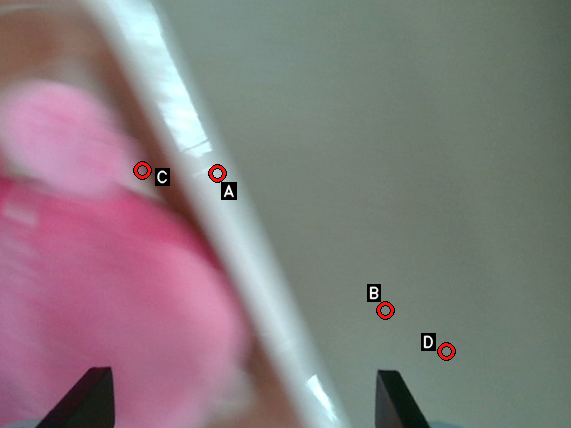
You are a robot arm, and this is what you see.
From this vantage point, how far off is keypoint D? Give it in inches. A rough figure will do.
16 inches
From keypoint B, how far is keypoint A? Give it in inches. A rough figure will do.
7 inches
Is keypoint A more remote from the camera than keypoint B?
No
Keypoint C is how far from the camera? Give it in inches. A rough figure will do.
12 inches
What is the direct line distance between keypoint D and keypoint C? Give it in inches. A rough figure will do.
12 inches
